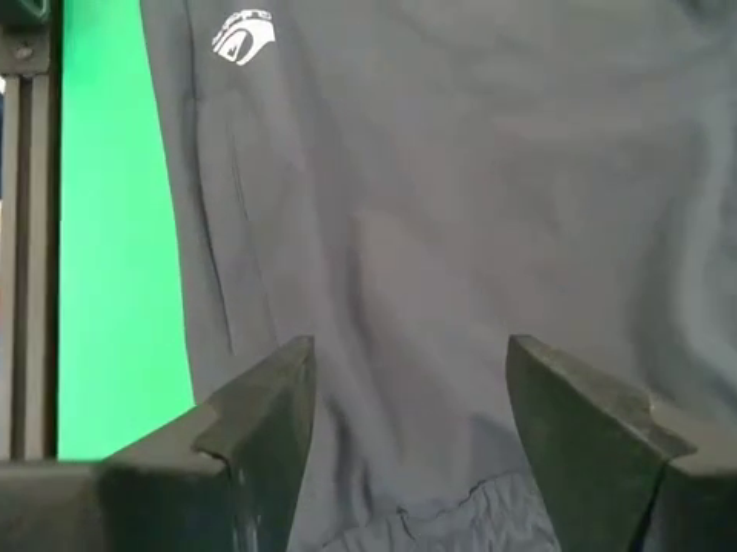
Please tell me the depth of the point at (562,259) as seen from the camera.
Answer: Around 23.7 centimeters.
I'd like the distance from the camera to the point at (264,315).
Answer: Around 22.7 centimeters.
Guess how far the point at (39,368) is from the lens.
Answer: Around 21.9 centimeters.
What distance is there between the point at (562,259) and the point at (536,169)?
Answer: Around 4.6 centimeters.
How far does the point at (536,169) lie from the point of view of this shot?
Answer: Around 24.1 centimeters.
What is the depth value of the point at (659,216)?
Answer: Around 23.8 centimeters.
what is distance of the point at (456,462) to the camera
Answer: Around 21.8 centimeters.
